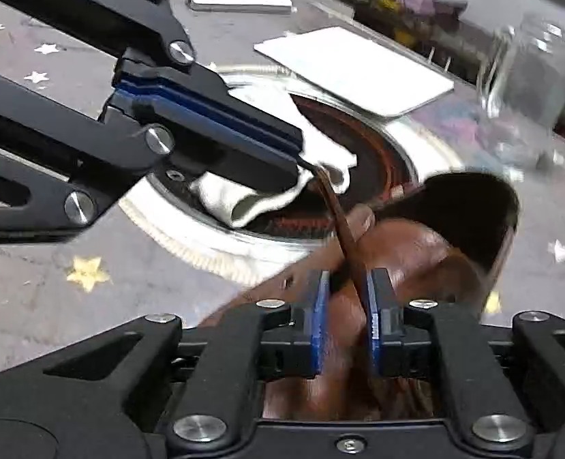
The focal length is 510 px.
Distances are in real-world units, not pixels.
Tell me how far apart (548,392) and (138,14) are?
132mm

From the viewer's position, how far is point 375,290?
0.113 metres

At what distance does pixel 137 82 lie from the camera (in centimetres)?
13.2

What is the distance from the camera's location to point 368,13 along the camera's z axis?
221.1 centimetres

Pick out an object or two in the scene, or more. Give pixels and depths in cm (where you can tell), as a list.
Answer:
- brown lace (341, 221)
- round cooktop (392, 139): 45.4 cm
- brown leather shoe (419, 241): 19.4 cm
- white cloth (232, 202): 32.4 cm
- clear glass jar (531, 91)
- white sheet (358, 67): 56.0 cm

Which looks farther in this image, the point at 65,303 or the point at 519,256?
the point at 519,256

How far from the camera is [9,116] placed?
3.87 inches

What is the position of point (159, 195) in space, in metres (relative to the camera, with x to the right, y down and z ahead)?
(-0.083, -0.021, 0.333)

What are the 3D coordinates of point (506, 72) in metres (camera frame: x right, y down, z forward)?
(0.211, -0.146, 0.430)

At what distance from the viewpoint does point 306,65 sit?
53.5 cm

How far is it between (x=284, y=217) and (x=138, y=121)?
21.7 centimetres

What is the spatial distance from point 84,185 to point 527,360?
105 millimetres

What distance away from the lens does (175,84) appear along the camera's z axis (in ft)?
0.446

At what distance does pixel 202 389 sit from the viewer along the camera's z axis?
2.69 inches

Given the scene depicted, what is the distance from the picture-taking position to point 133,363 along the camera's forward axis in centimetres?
7.5

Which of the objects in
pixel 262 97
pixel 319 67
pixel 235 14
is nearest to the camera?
pixel 262 97

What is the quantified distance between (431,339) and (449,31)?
2414 mm

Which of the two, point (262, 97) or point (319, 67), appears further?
point (319, 67)
